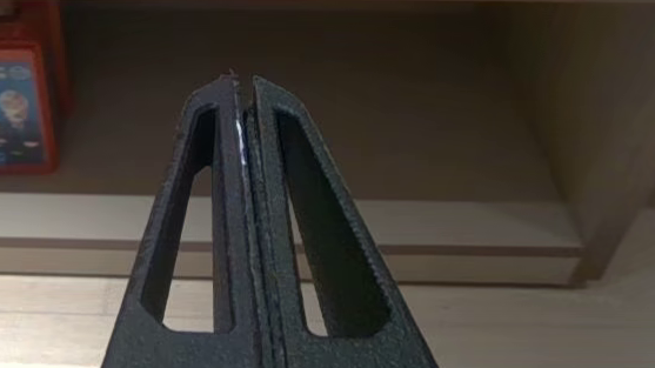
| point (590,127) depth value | 958 millimetres |
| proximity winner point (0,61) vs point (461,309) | point (0,61) |
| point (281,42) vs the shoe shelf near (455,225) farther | point (281,42) |
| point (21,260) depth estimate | 893 millimetres |
